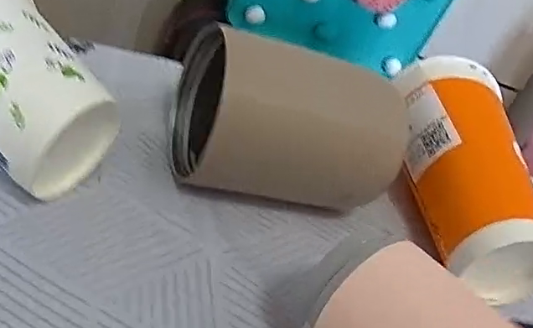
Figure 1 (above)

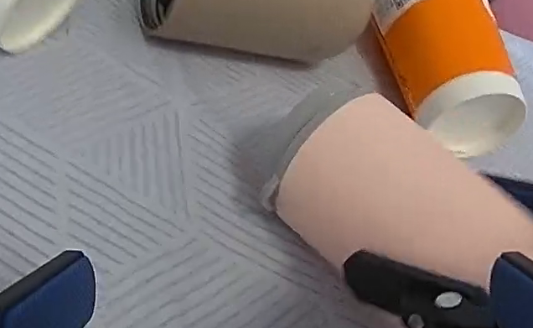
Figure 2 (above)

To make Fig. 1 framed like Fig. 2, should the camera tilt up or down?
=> Down
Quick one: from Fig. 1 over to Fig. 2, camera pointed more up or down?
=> Down
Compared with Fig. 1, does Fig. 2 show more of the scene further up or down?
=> Down
